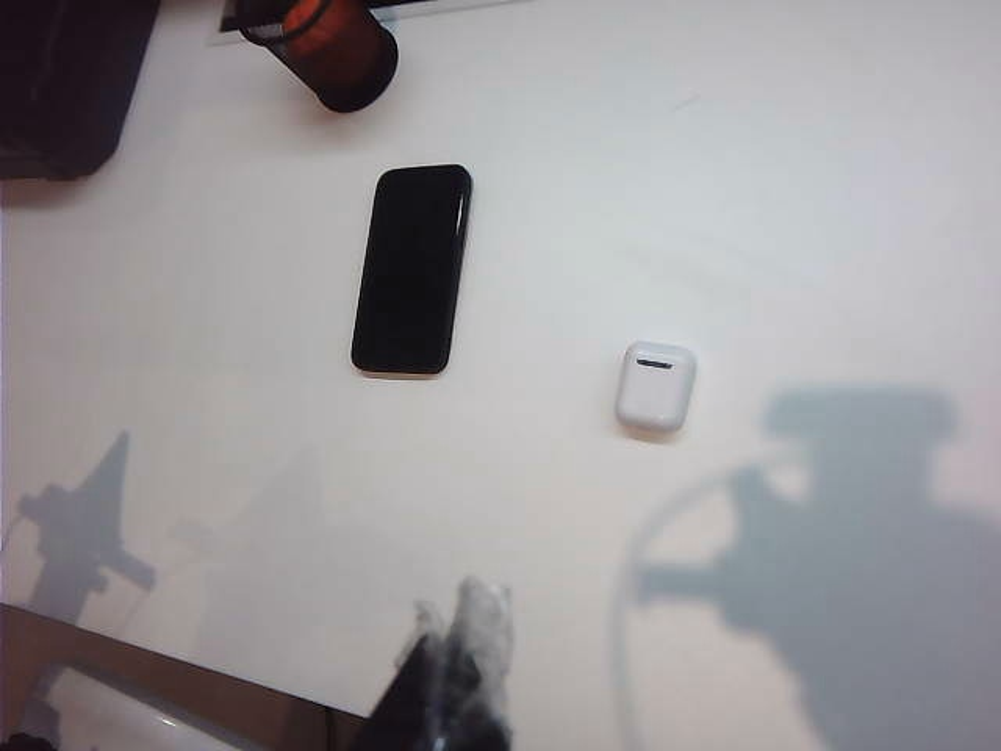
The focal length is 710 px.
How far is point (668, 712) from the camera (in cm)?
41.1
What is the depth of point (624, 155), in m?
0.505
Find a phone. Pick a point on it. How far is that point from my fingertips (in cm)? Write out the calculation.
Where the fingertips would meet: pixel (442, 650), depth ≈ 9.6 cm
Phone: pixel (409, 293), depth ≈ 53.4 cm
Ahead = object depth - fingertip depth = 53.4 - 9.6 = 43.8 cm
Right of the fingertips ≈ -6.7 cm
Down from the fingertips ≈ -9.7 cm
Total distance = √(ahead² + right² + down²) = √(43.8² + (-6.7)² + (-9.7)²) = 45.4 cm
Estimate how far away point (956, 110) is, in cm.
42.9
